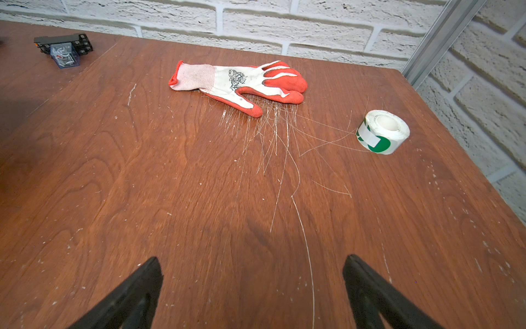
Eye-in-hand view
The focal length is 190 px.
Operator: what's the side-to-side gap from the fingers to the white-and-orange glove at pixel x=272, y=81
Measure in inches.
Robot: 1.4 inches to the right
Operator: What vertical jog, in the end effector's frame, puts the fingertips in line with the white-and-orange glove in inches?
Robot: 2.3 inches up
Operator: How far does the arm still need to advance before the fingertips are even with the white-and-orange glove in inches?
Robot: about 10.3 inches
